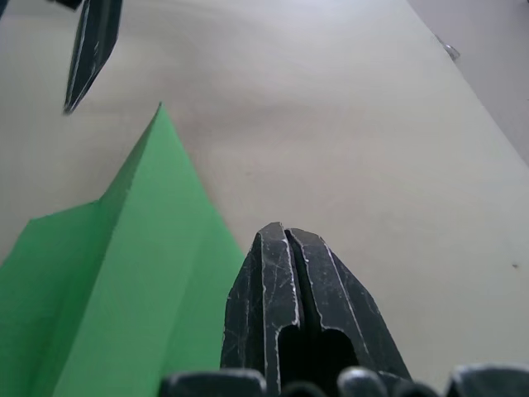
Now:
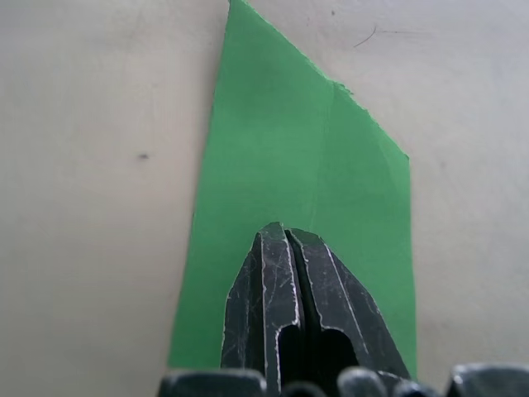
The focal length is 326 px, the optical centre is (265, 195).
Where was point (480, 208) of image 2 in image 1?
[359, 238]
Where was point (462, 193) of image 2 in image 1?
[348, 230]
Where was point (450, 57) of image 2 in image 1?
[334, 145]
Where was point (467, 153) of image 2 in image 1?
[349, 205]
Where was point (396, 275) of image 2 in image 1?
hidden
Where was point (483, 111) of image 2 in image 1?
[357, 178]
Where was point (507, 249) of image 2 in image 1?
[377, 262]
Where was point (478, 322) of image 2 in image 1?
hidden
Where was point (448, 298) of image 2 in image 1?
hidden
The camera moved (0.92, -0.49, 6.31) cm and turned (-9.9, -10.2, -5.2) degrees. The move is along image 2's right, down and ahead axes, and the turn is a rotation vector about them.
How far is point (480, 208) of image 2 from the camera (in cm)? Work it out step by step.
Same point in image 1: (359, 238)
Lens distortion: small
Without the rotation = (359, 238) rotated by (9.9, 10.2, 5.2) degrees = (423, 194)
Parallax in x = 423 - 480 = -57 px
Pixels from centre = 423 - 265 = 158 px
Depth = (focal length * move right - pixels from centre * move ahead) / parallax = (326 * 0.92 - 158 * 6.31) / (-57) = (299.92 - 996.98) / (-57) = -697.06 / (-57) = 12.2 cm
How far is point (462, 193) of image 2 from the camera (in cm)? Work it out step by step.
Same point in image 1: (348, 230)
Lens distortion: small
Without the rotation = (348, 230) rotated by (9.9, 10.2, 5.2) degrees = (412, 184)
Parallax in x = 412 - 462 = -50 px
Pixels from centre = 412 - 265 = 147 px
Depth = (focal length * move right - pixels from centre * move ahead) / parallax = (326 * 0.92 - 147 * 6.31) / (-50) = (299.92 - 927.57) / (-50) = -627.65 / (-50) = 12.6 cm
